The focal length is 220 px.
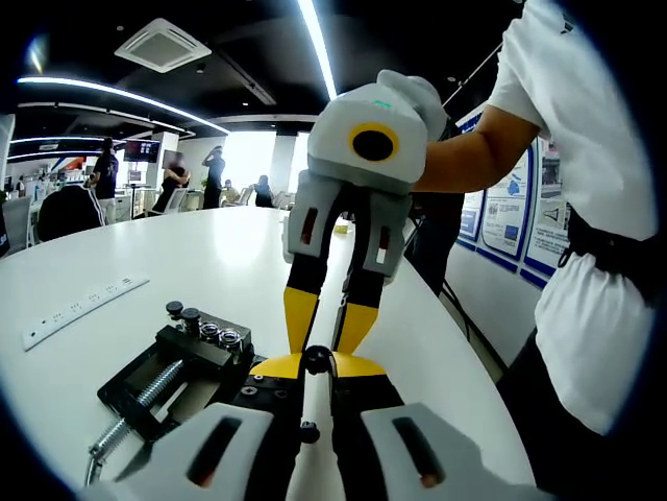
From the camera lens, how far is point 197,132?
4.70 metres

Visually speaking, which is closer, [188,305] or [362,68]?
[188,305]

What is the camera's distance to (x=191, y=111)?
3614 millimetres

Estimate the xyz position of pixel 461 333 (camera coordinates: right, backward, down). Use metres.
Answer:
(0.240, -0.313, 0.142)

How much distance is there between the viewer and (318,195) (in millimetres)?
146

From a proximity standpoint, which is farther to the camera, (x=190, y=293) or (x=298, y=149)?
(x=298, y=149)

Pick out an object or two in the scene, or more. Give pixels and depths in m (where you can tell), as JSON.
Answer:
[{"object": "white power strip", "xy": [83, 307]}, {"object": "stopper", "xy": [317, 358], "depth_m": 0.113}]

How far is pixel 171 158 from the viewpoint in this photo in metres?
2.72

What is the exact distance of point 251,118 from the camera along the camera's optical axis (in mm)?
4149

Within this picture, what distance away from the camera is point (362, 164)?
0.10 m

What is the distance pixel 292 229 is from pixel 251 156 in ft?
18.70

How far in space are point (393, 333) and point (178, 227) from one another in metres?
0.84

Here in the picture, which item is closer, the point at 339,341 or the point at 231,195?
the point at 339,341

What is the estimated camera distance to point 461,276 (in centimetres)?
207.0

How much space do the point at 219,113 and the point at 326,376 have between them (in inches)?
220.85

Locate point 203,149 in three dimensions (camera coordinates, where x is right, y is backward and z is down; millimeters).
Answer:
(-3350, -4899, -2851)

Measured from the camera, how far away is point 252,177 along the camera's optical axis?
503.3 cm

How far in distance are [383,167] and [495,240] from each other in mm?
2094
